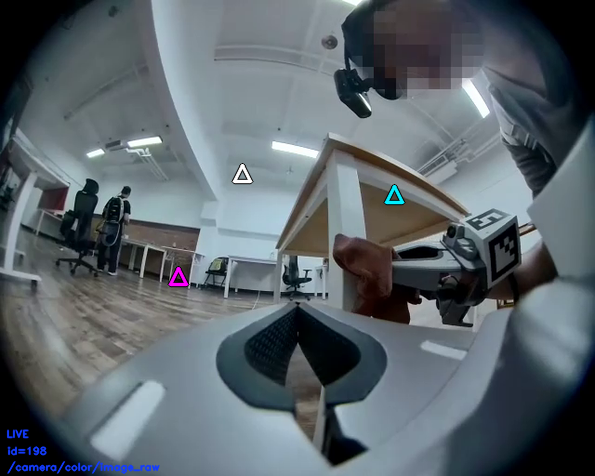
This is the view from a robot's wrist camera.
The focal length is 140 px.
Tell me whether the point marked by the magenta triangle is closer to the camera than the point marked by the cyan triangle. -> No.
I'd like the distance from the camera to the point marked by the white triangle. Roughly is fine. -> About 11 feet.
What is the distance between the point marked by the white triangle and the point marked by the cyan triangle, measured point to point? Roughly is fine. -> About 13 feet.
